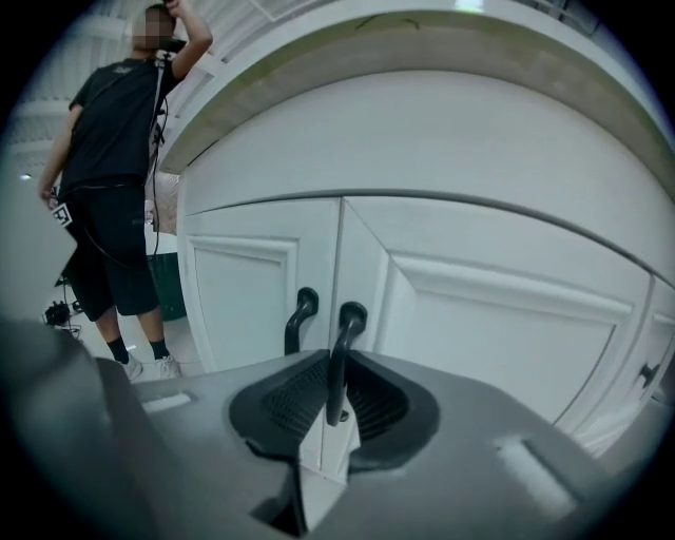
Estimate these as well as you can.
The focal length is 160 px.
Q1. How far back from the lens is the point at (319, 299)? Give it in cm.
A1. 11 cm.

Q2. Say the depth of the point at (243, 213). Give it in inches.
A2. 5 in.

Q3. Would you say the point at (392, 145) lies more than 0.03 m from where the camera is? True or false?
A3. True.

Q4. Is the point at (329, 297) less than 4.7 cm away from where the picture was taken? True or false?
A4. False.

